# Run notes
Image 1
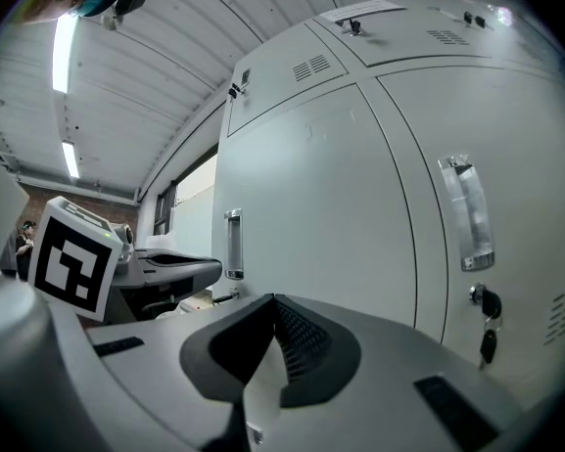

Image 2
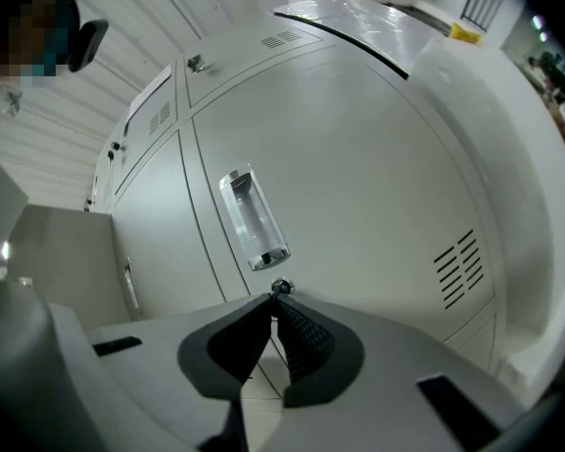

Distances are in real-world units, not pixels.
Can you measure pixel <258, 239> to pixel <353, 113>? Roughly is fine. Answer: The distance is about 17 centimetres.
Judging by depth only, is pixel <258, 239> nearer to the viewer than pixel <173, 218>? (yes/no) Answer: Yes.
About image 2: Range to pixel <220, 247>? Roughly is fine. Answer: Somewhere near 16 centimetres.
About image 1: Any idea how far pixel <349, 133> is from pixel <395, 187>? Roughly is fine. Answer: It comes to 8 centimetres.
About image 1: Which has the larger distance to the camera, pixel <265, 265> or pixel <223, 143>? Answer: Probably pixel <223, 143>.
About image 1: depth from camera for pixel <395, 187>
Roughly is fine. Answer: 12 centimetres, roughly.
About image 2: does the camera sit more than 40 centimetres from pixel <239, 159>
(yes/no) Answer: No.
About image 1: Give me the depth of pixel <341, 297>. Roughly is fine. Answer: Approximately 14 centimetres.
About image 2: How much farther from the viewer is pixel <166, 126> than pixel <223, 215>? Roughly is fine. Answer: About 5 centimetres.
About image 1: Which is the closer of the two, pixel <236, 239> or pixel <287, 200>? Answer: Pixel <287, 200> is nearer the lens.
